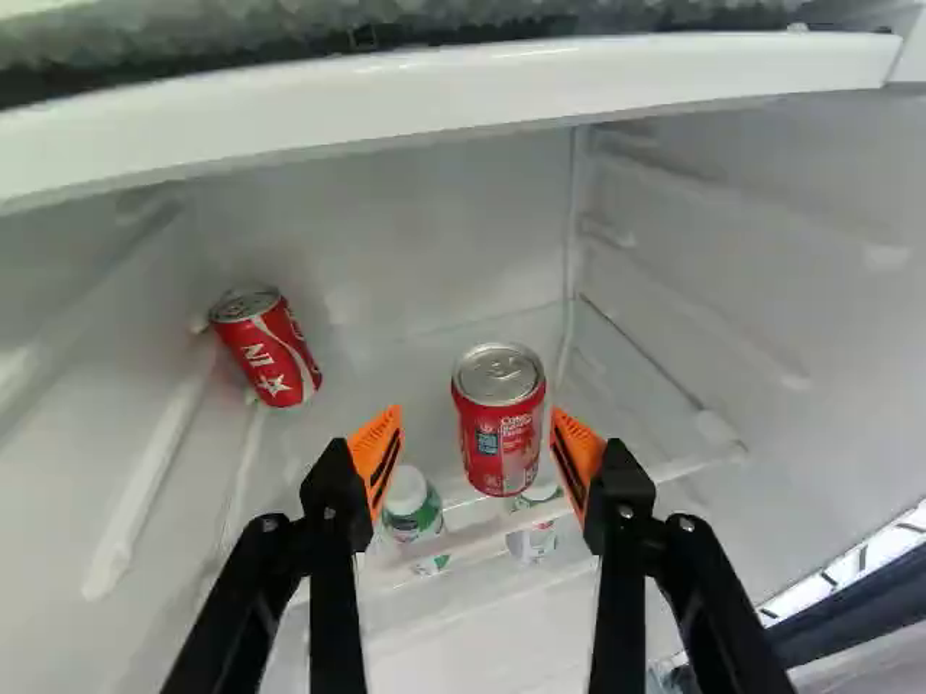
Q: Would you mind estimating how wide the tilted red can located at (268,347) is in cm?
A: 5.9 cm.
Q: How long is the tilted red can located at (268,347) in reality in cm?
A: 11.3 cm.
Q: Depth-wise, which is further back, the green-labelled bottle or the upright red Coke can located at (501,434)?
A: The green-labelled bottle.
